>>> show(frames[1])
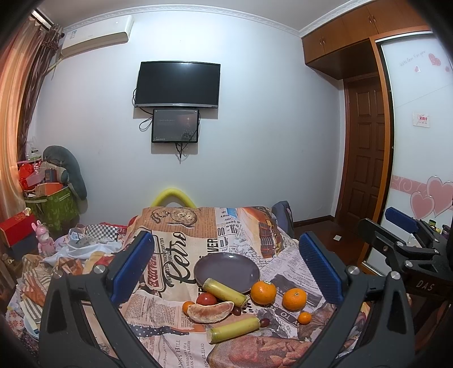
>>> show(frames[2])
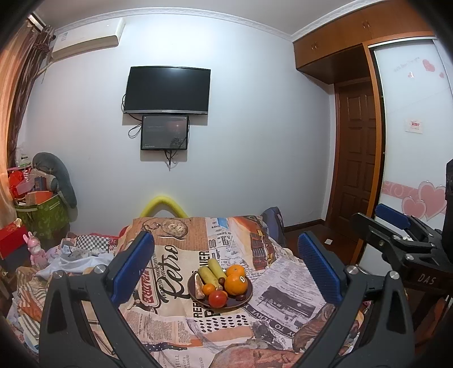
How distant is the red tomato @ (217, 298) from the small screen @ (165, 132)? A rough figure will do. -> 1277 mm
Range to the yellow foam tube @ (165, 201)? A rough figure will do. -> 1461 mm
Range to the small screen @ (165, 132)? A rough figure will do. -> 1319 mm
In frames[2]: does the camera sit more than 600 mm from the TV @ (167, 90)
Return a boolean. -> true
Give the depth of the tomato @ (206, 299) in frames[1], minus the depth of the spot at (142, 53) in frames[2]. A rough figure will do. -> -816 mm
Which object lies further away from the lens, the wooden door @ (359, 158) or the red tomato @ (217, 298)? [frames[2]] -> the wooden door
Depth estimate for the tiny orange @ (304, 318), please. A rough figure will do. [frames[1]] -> 280 mm
